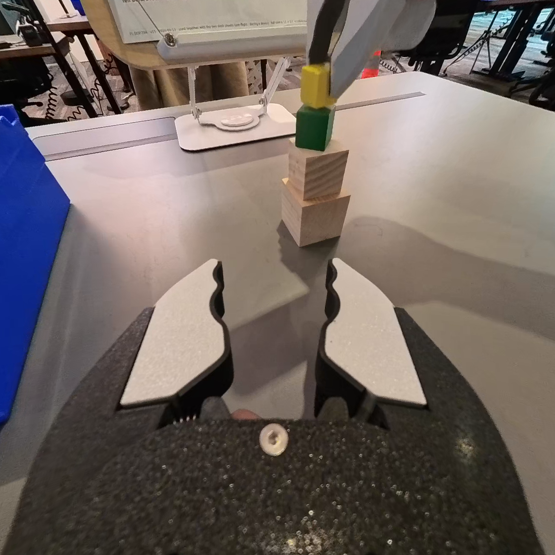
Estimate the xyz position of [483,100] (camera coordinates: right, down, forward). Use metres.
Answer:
(0.447, -0.384, 0.506)

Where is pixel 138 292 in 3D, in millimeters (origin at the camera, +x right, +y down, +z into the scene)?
(-129, 14, 216)

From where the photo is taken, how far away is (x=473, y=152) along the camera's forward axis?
0.366 metres

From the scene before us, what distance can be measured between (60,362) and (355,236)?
0.285m

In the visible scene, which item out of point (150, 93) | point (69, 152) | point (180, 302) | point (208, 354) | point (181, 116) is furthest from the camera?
point (150, 93)

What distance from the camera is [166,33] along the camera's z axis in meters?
0.273

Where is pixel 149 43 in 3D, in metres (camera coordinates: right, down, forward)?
(-0.150, -0.275, 0.273)

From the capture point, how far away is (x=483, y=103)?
0.494 m

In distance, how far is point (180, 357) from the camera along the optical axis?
71mm

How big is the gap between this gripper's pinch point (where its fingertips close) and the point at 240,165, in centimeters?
27.5

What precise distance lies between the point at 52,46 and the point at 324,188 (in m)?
2.230

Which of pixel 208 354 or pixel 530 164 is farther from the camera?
pixel 530 164

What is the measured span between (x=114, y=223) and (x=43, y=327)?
0.135 metres

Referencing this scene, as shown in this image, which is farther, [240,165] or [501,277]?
[240,165]

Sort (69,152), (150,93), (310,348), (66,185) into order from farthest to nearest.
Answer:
(150,93), (69,152), (66,185), (310,348)

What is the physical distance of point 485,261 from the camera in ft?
0.751

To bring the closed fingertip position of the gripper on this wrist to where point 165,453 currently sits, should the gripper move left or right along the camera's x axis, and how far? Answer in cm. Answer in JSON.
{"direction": "left", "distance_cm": 2.1}

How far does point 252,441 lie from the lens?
49mm

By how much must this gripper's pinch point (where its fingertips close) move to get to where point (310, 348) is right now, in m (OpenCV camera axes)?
(0.027, 0.065, 0.037)

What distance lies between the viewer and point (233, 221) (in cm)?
27.6

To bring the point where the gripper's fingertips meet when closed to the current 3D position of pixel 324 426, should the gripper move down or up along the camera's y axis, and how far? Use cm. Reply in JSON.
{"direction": "down", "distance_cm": 4.2}

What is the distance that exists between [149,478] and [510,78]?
475.0cm

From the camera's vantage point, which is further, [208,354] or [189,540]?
[208,354]

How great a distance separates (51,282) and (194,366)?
0.824 ft

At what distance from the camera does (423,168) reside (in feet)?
1.117

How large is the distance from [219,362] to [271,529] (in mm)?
39

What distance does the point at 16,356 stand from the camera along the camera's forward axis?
0.557ft
